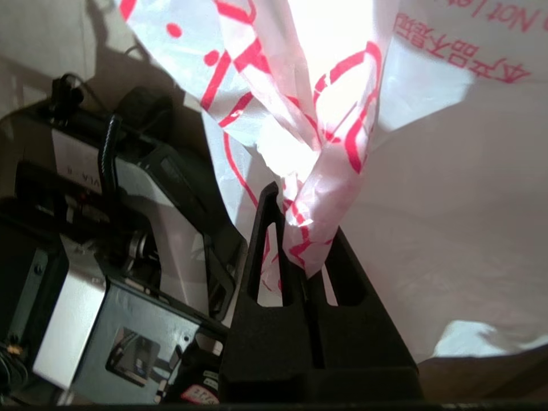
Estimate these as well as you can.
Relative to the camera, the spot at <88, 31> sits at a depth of 71.1 centimetres.
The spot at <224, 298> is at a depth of 75.9 centimetres.
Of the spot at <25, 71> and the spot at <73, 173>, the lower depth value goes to the spot at <73, 173>.
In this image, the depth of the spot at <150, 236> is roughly 64.6 centimetres.
